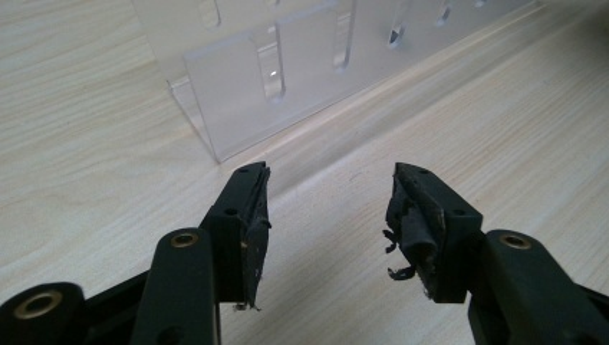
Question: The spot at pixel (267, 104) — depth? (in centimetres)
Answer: Around 15.0 centimeters.

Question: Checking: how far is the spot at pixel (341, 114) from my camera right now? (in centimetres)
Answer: 18.6 centimeters from the camera.

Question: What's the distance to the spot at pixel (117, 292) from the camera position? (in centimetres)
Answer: 6.4 centimeters or so.

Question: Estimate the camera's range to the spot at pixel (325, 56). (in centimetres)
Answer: 14.7 centimeters or so.

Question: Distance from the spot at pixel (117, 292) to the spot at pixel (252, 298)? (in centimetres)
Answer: They're about 3.0 centimeters apart.

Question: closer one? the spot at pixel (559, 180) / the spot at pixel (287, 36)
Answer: That would be the spot at pixel (287, 36).

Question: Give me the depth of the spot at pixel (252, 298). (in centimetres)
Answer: Around 7.8 centimeters.

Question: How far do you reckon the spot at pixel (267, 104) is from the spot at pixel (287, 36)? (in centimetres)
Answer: Close to 3.5 centimeters.

